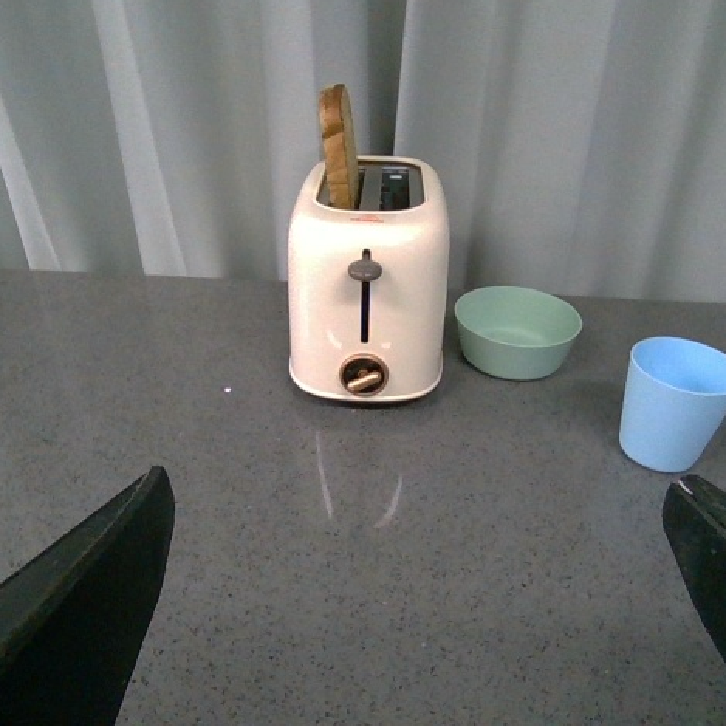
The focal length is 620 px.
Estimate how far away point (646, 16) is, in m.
0.58
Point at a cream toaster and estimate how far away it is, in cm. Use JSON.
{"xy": [367, 285], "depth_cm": 45.6}
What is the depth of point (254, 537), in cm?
41.0
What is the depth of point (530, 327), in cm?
64.3
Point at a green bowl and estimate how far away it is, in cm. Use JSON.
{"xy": [517, 332], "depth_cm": 64.7}
